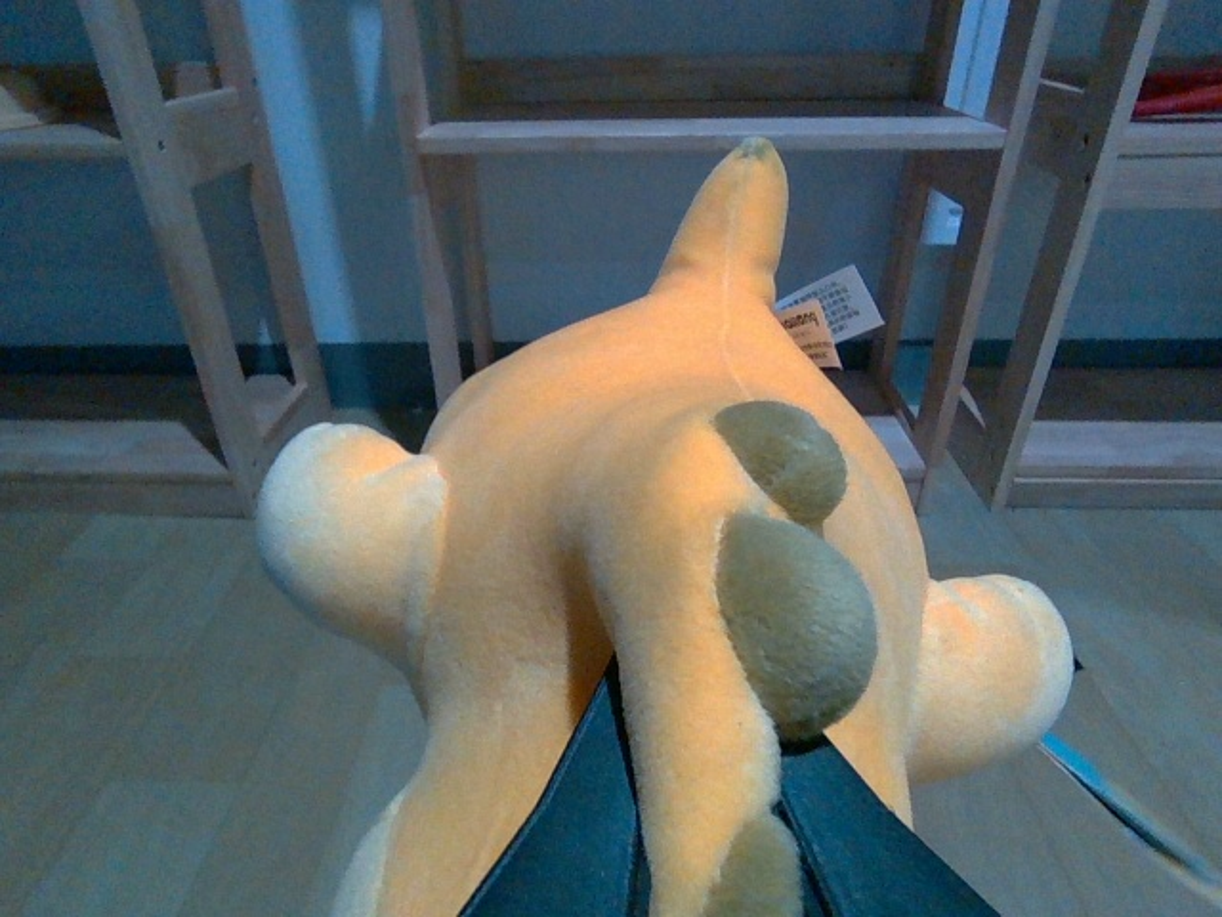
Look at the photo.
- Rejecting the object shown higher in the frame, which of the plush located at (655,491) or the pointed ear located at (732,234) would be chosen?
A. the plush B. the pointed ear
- A.
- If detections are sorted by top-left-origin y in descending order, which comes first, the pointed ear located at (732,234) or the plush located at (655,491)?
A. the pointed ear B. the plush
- B.
